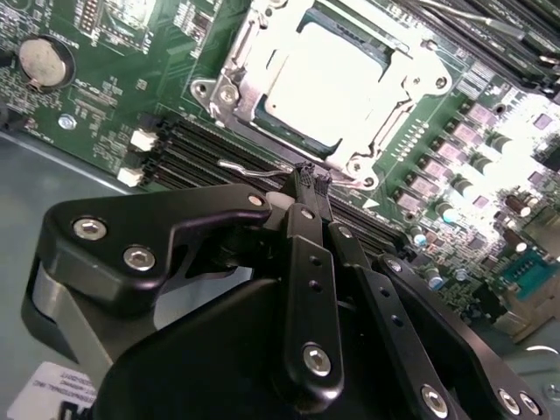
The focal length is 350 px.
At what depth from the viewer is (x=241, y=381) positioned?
0.06 meters

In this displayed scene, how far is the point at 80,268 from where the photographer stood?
0.220 feet

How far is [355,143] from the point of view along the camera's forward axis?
0.16 m

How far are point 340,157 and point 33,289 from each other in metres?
0.13

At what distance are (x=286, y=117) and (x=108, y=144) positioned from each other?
0.09m

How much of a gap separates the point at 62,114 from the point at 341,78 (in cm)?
13.4

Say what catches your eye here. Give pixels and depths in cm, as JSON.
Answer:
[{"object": "round coin battery", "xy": [40, 57], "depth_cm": 15.0}, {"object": "cpu cover", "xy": [234, 66], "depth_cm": 15.0}, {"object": "green motherboard", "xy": [490, 175], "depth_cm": 16.7}, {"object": "locking lever", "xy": [231, 165], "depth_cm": 17.4}]

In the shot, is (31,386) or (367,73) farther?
(367,73)

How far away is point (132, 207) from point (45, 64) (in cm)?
11.4

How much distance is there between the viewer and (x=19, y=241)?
0.624ft

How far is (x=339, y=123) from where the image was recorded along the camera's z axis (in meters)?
0.16

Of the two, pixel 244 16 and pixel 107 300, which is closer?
pixel 107 300

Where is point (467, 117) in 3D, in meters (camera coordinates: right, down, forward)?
(0.087, -0.041, 0.159)

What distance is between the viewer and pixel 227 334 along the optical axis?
0.232ft

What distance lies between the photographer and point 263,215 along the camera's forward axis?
0.367 ft

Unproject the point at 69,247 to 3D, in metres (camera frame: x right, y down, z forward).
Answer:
(-0.041, 0.008, 0.067)

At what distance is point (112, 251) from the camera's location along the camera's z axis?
0.232 ft

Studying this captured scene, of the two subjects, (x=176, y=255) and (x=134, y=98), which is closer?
(x=176, y=255)
